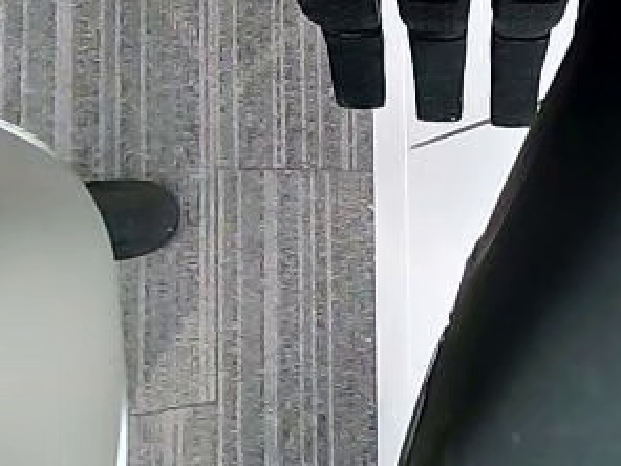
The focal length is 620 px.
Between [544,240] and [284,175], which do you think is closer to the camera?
[544,240]

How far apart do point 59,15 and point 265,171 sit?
22.2cm

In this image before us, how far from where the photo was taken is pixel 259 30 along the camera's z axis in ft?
2.126

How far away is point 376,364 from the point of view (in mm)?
675

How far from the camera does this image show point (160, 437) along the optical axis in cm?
63.2

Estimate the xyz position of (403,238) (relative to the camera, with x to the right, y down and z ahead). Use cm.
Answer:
(8.6, 0.5, 59.1)

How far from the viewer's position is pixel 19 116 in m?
0.606

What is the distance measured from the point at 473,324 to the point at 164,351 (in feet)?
1.960

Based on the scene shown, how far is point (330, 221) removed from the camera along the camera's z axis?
66.5 centimetres

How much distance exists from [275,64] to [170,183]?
0.155 metres

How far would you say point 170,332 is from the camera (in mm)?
634

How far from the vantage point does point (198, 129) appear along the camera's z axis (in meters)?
0.637

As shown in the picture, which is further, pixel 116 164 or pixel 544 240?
pixel 116 164

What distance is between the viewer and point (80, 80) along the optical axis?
24.22 inches

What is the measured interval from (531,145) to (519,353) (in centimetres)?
1.8

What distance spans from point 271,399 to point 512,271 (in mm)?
622

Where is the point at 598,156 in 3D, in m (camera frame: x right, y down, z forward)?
(0.021, -0.006, 0.043)

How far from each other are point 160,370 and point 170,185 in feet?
0.546

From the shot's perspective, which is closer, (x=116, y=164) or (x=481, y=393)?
(x=481, y=393)

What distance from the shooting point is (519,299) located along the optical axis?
0.052m

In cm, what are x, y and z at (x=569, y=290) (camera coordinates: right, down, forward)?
(2.1, 0.5, 4.8)
